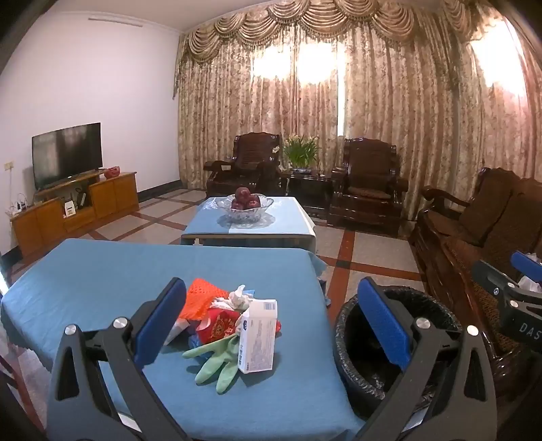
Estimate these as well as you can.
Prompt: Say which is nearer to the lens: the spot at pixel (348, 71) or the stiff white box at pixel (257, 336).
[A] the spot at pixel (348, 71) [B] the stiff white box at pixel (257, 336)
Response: B

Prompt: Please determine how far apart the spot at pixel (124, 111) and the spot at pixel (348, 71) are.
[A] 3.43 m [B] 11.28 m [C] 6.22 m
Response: A

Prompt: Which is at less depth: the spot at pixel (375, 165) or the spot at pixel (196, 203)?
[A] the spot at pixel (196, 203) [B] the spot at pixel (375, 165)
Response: B

